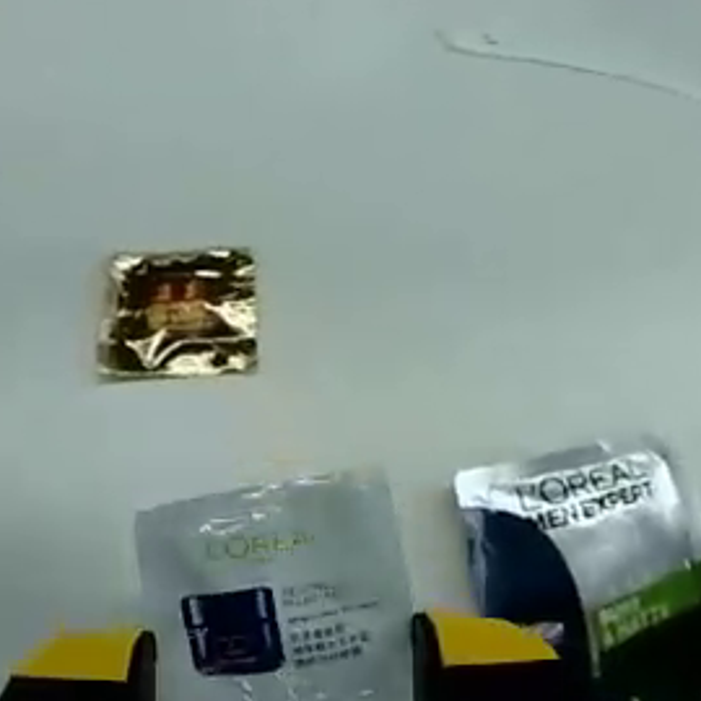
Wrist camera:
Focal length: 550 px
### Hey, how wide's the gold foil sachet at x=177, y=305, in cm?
6 centimeters

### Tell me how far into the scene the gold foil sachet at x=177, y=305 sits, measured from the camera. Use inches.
9 inches

